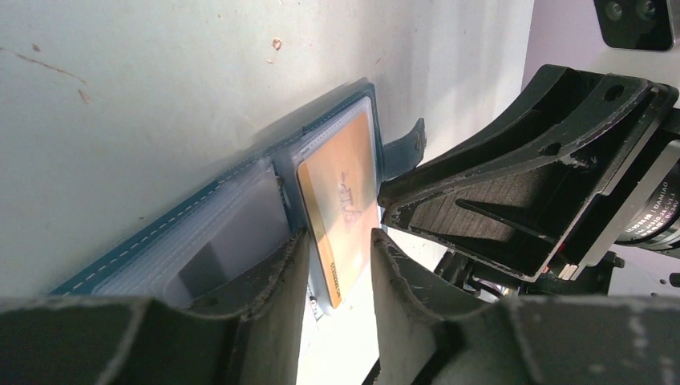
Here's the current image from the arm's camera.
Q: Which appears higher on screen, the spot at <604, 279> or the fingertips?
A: The fingertips
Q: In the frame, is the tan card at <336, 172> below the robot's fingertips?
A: No
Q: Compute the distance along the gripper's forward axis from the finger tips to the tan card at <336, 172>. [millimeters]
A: Approx. 23 mm
